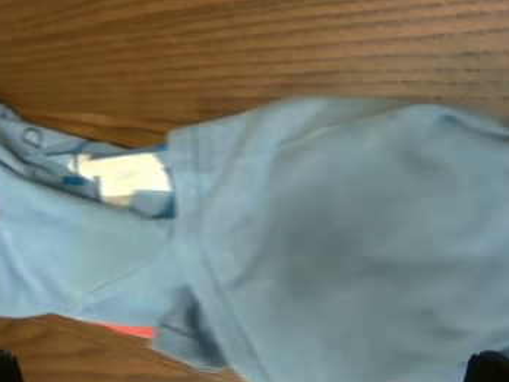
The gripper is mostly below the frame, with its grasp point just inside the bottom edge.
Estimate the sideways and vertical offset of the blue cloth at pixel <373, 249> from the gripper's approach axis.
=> You'd move 2.7 inches right and 2.2 inches down.
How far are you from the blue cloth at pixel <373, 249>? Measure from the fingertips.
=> 6.8 inches from the fingertips.
